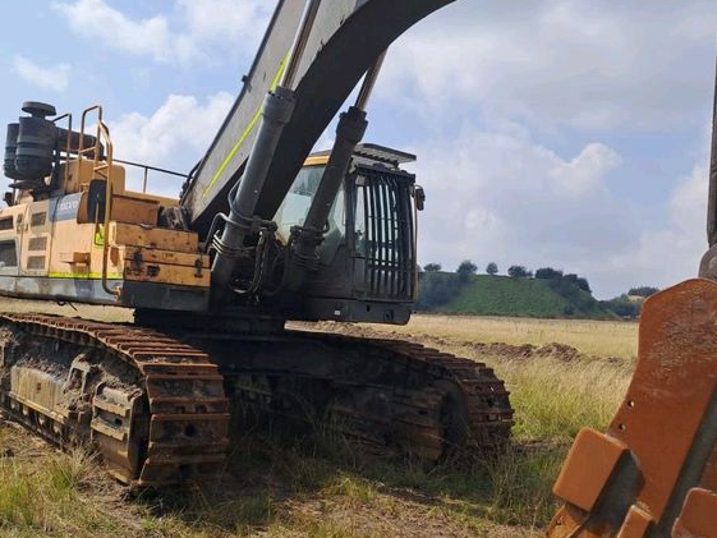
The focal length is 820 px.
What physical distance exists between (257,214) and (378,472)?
8.02 feet

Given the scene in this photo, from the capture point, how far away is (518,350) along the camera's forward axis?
2049 cm

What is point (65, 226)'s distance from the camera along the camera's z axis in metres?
7.60

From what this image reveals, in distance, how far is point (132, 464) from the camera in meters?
5.56

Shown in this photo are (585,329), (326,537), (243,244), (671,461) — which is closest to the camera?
(671,461)

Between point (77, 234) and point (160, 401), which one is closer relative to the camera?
point (160, 401)

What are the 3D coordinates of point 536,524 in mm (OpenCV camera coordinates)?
(1239, 1786, 5768)

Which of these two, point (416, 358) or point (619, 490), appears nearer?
point (619, 490)

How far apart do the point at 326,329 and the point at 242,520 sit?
59.4 feet

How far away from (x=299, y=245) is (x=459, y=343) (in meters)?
17.2

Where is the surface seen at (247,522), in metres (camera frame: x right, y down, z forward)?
(-0.73, 1.66, 5.33)

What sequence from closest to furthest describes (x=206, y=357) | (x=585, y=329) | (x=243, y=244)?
(x=206, y=357)
(x=243, y=244)
(x=585, y=329)

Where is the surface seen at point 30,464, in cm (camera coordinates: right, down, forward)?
(-260, 155, 638)

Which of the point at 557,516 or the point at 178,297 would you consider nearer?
the point at 557,516

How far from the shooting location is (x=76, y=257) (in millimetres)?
7153

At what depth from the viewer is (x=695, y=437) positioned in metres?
2.60

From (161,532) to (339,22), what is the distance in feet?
11.7

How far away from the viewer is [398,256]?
25.2 ft

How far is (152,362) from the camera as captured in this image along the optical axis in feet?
18.3

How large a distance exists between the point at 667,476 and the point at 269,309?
5541mm

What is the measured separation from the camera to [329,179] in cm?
713

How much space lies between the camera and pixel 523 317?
6379cm

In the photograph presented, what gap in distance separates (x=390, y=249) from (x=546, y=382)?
5470mm
